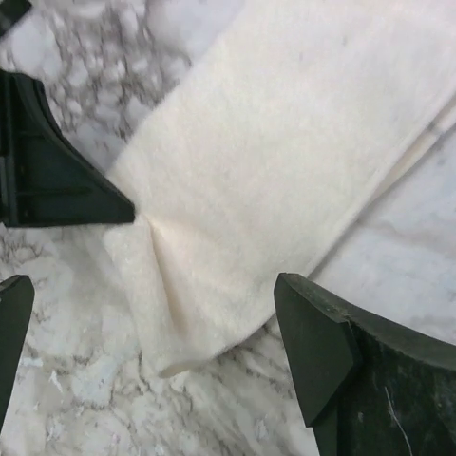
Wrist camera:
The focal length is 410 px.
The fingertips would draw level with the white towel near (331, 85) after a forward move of 14 cm.
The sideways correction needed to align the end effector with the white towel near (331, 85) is 10 cm right.
